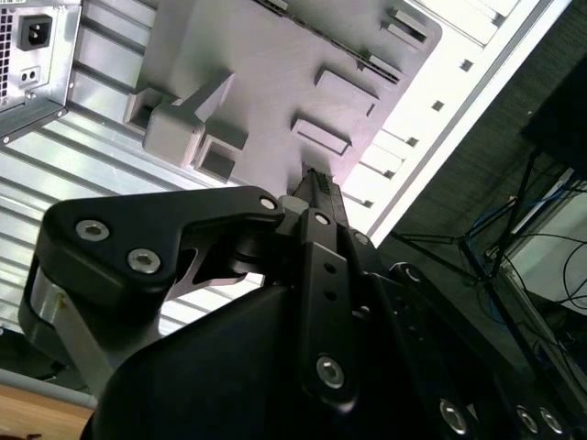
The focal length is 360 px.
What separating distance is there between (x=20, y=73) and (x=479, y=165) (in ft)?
4.162

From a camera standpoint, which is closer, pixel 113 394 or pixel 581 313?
pixel 113 394

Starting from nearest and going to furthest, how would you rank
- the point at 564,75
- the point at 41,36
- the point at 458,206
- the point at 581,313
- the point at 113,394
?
1. the point at 113,394
2. the point at 41,36
3. the point at 564,75
4. the point at 458,206
5. the point at 581,313

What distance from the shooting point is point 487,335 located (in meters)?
1.649

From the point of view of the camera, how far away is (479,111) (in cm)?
33.5

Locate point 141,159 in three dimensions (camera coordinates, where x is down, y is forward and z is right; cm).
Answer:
(-6.0, 37.3, -15.5)

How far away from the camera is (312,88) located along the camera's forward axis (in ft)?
1.061

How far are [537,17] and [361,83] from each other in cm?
14.9

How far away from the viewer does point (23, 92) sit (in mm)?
295

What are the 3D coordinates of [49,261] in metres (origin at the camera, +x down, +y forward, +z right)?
(0.009, 0.073, -0.049)

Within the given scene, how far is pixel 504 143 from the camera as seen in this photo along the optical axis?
1182 millimetres

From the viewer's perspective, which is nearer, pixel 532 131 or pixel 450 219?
pixel 532 131

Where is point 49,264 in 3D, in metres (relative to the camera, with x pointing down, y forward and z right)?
(0.010, 0.073, -0.049)

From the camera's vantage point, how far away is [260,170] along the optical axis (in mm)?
369

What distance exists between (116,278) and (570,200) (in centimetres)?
142.8

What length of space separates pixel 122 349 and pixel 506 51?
365mm

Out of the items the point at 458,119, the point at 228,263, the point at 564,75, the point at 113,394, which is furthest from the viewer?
the point at 564,75

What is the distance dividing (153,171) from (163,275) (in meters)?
0.333

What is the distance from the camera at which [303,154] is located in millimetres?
358

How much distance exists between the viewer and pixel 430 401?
0.068 m

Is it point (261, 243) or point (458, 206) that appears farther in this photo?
point (458, 206)

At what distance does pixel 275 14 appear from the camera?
27.4 cm

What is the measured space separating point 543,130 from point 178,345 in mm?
1331
